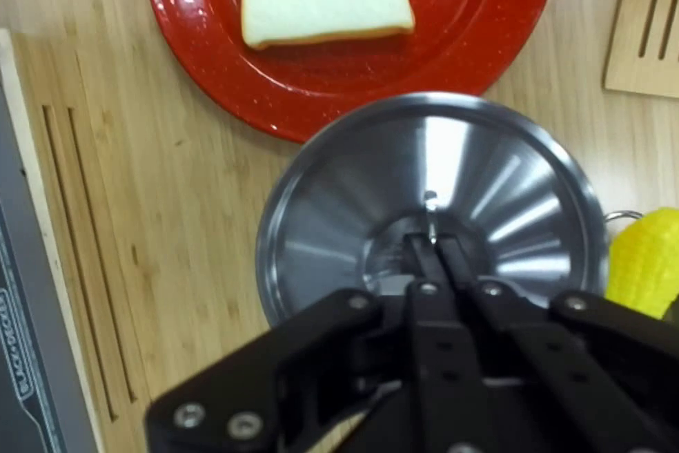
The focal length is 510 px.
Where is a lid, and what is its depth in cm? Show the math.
Position in the image: (336, 204)
Endpoints: (262, 215), (593, 191)
Size in pixels = √((593 - 262)² + (215 - 191)²) = 332 px
True size ≈ 11.1 cm
Distance from the camera = focal length × true size / size in pixels = 510 × 11.1 / 332 = 17.1 cm
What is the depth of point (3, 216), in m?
0.294
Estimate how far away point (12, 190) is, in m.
0.303
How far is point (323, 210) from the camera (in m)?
0.175
